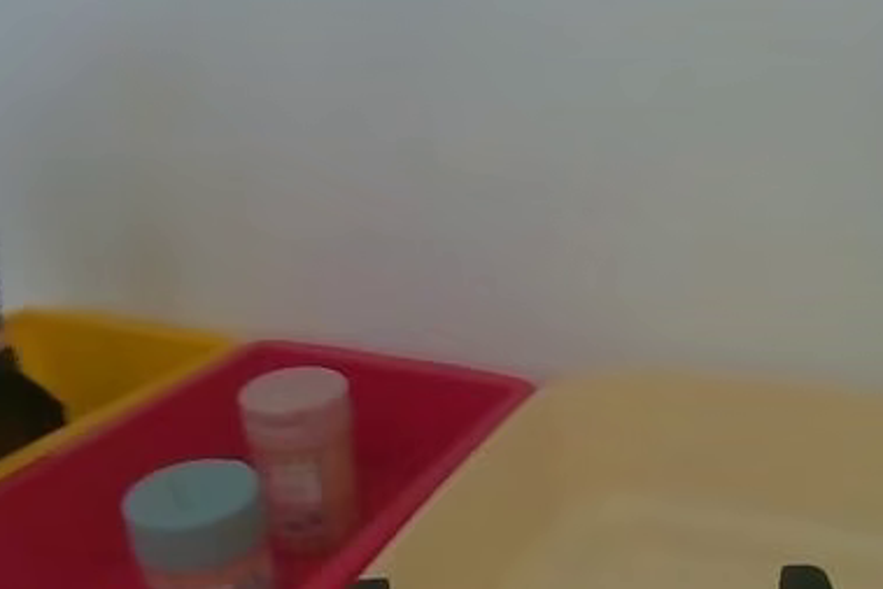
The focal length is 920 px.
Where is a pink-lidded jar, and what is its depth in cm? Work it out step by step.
Location: (299, 420)
Endpoints: (288, 368), (326, 548)
Span in the image = √((326 − 288)² + (548 − 368)²) = 184 px
Physical span ≈ 8.9 cm
Distance = focal length × physical span ÷ span in the image = 920 × 8.9 ÷ 184 = 44.5 cm
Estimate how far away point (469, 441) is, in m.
0.412
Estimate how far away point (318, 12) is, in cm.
45.2
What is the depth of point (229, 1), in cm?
46.6
